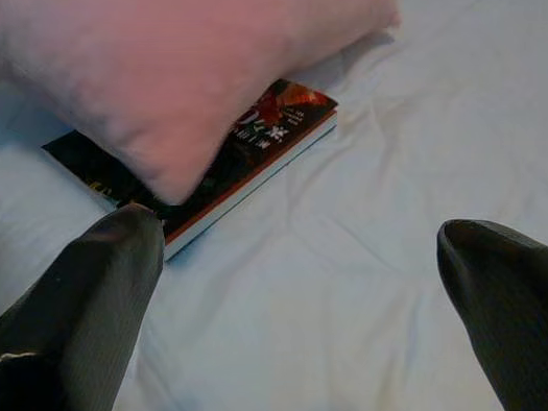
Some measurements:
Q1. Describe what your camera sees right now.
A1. A pink pillow rests partly on top of a dark-covered book on a wrinkled white sheet, with two dark gripper fingers at the lower edges.

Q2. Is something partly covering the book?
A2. Yes, a pillow is.

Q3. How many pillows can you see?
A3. There is one pillow.

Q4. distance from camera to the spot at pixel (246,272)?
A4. ~11.0 inches

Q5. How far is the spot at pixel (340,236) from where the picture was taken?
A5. ~12.0 inches

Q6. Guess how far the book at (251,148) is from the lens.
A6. ~13.2 inches

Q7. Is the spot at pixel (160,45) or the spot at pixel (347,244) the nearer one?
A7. the spot at pixel (160,45)

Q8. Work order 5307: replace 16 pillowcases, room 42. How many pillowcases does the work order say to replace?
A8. The work order says to replace 16 pillowcases.

